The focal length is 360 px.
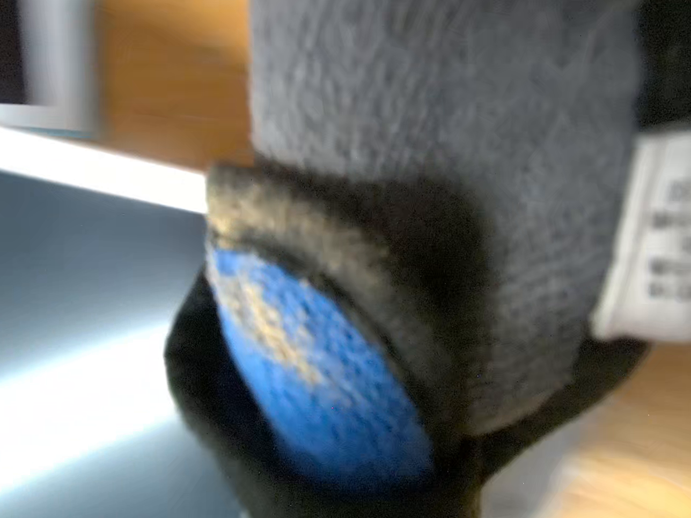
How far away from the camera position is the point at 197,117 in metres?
0.141

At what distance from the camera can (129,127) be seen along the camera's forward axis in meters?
0.153

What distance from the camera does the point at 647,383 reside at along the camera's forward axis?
0.324 feet

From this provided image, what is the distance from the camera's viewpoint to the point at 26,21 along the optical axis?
0.166 metres

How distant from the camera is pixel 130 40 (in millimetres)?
148

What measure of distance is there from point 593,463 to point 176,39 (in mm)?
196

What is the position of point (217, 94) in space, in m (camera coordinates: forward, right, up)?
(0.137, -0.048, 0.057)

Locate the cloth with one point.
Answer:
(435, 127)

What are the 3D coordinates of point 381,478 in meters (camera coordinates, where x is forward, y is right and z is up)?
(0.054, 0.006, -0.031)

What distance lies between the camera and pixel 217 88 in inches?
5.37

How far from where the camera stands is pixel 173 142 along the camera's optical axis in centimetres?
14.6

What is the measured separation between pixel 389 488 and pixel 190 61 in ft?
0.486

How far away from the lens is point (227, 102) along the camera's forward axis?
13.6 centimetres

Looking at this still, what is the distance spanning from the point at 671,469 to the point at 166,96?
20.5cm
